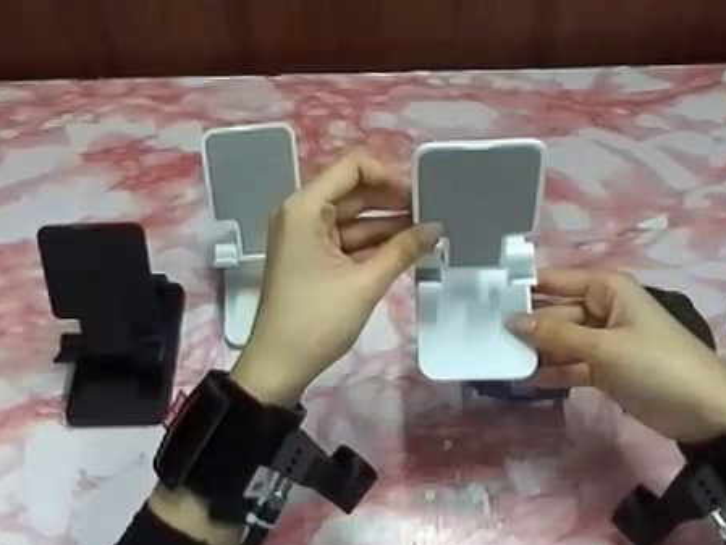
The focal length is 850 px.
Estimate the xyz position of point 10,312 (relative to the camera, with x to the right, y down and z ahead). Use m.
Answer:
(-0.267, 0.029, 0.640)

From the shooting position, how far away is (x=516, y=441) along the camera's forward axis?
56.8 cm

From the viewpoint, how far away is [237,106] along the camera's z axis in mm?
773

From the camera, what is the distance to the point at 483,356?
48.2cm

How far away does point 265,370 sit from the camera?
0.412m

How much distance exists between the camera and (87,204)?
70.5 cm

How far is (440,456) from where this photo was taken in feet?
1.846

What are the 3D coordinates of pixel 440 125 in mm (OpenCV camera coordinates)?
(69, -132, 756)

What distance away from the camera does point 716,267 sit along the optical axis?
65.0 centimetres

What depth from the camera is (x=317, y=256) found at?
42.2 centimetres

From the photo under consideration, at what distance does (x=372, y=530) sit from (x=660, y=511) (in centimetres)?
17.1

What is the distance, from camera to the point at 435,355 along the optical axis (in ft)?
1.588

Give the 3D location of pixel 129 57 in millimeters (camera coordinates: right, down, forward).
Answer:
(-228, -210, 813)
